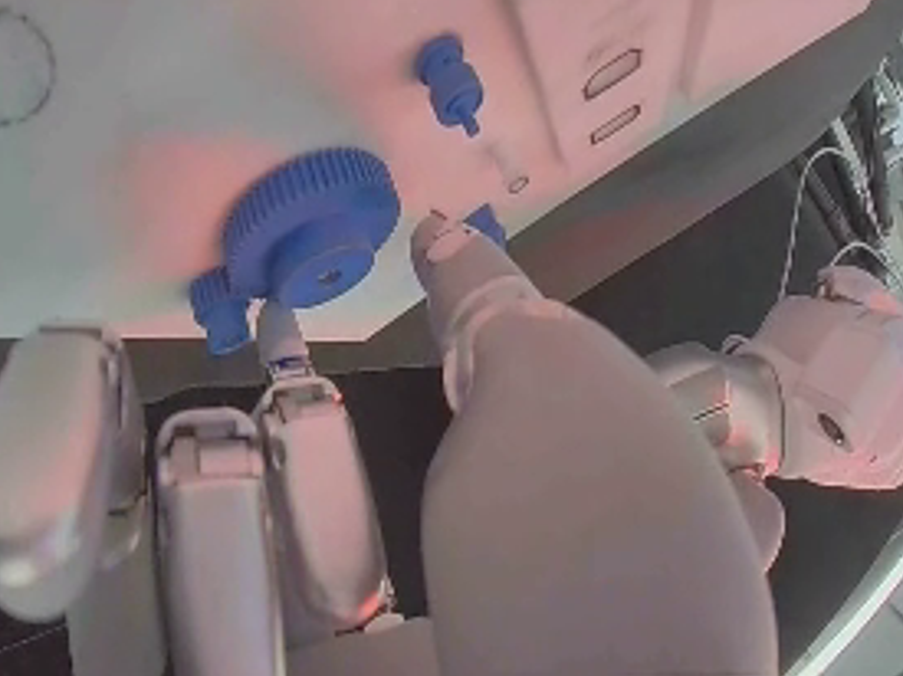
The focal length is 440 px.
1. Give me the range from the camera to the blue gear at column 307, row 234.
5.0in
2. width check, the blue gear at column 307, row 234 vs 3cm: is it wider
yes
